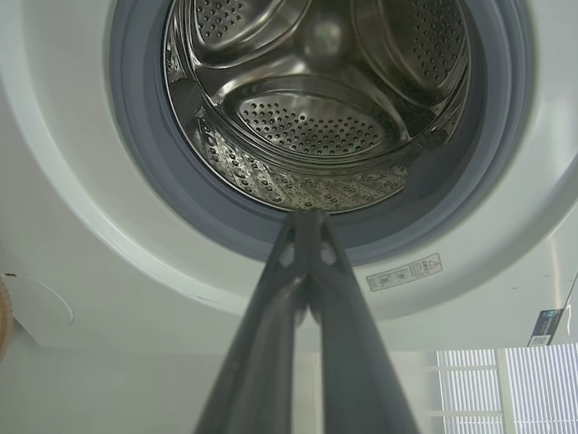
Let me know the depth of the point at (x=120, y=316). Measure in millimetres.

473 millimetres

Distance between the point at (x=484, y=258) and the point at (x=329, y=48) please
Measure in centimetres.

45.8 centimetres

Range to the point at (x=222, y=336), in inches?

18.4 inches

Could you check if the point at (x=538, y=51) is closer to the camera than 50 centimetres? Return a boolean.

true

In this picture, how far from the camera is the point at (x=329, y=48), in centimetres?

62.3 centimetres

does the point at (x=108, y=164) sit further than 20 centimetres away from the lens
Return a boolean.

true

